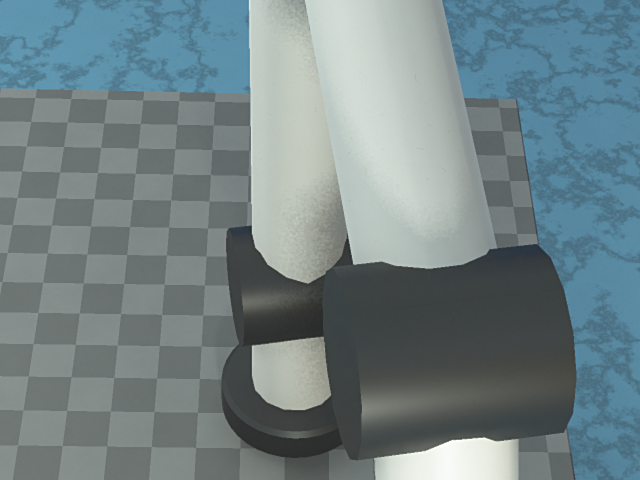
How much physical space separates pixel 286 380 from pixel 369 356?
0.570 metres

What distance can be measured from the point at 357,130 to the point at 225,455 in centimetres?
58.7

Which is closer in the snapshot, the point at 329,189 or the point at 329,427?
the point at 329,189

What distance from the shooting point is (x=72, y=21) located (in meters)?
2.870

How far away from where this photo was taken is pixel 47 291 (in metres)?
1.440

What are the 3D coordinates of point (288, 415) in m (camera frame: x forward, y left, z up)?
(1.305, 0.026, -0.147)

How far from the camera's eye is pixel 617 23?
292.6 cm

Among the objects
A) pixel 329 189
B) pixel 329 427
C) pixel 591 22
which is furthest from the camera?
pixel 591 22

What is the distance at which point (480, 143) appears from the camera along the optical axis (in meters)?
1.606

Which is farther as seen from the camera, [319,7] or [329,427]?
[329,427]

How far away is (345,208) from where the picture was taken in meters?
0.794

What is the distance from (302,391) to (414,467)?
535 millimetres

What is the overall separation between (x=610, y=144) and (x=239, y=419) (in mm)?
1523

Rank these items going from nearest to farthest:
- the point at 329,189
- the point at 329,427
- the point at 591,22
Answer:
the point at 329,189
the point at 329,427
the point at 591,22

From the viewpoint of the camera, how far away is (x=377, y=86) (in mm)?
790

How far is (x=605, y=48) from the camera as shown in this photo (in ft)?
9.421

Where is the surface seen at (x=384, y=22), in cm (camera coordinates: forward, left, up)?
(80.2, -3.3, 11.2)

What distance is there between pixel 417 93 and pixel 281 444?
1.884 feet

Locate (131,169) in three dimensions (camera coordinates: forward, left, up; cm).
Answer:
(156.0, 18.9, 7.1)

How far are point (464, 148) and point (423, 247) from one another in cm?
6.5

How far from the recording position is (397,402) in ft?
2.371

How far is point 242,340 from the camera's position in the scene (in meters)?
1.226

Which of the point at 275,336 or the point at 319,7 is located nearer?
the point at 319,7
